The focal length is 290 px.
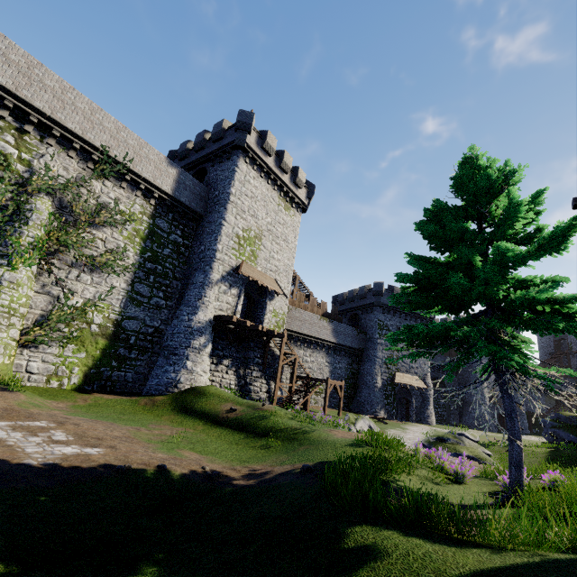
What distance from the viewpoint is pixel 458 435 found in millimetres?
18938

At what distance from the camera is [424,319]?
41.8 meters

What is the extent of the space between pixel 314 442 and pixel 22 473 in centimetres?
844

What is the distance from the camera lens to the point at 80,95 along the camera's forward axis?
663 inches

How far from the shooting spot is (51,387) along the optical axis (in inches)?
605

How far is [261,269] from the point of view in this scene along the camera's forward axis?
2520cm

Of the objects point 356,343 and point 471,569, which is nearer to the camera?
point 471,569

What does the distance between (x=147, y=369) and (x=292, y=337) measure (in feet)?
50.1

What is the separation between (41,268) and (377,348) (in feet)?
111

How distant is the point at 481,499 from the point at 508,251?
6.43 m

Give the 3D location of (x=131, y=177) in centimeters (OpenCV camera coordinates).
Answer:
(-1039, -735, 1905)

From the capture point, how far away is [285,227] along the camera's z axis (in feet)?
93.2

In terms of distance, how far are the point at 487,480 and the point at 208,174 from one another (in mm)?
26433

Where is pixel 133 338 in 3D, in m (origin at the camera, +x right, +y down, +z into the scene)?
(-10.16, 3.29, 18.95)

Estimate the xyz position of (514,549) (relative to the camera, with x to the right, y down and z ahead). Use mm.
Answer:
(2906, 3359, 3713)

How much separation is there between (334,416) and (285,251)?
15769 mm

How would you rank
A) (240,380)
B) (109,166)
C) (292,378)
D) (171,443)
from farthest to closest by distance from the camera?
(292,378), (240,380), (109,166), (171,443)

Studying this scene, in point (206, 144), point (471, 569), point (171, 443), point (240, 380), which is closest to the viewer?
point (471, 569)

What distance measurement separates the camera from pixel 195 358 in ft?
61.1

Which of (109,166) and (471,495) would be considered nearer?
(471,495)

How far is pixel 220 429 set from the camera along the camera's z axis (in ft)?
44.0

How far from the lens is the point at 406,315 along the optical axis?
40.1m

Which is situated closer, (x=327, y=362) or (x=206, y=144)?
(x=206, y=144)
